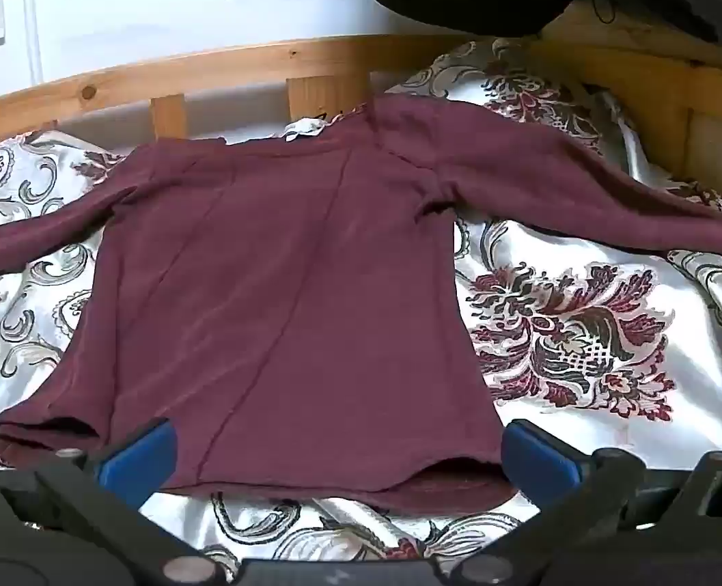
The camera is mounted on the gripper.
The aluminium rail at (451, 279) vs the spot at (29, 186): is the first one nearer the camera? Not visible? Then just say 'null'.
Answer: null
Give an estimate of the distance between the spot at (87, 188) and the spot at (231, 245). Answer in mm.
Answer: about 270 millimeters
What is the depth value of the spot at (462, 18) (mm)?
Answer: about 472 millimeters
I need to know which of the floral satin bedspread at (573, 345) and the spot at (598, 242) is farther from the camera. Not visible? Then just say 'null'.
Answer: the spot at (598, 242)
